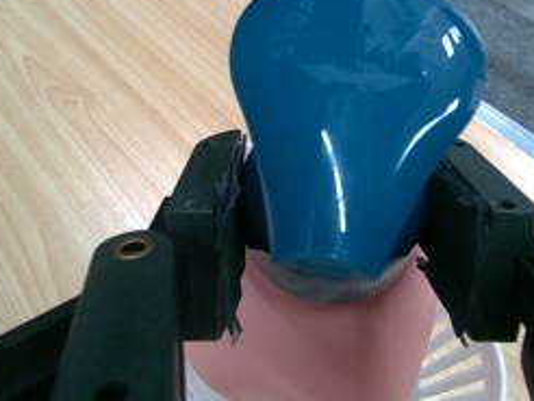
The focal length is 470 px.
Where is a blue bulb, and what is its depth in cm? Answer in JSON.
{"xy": [357, 126], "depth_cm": 7.2}
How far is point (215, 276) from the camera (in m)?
0.075
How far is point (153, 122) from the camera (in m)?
0.322
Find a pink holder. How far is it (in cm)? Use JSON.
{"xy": [318, 341], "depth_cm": 8.7}
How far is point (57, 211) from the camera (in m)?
0.280
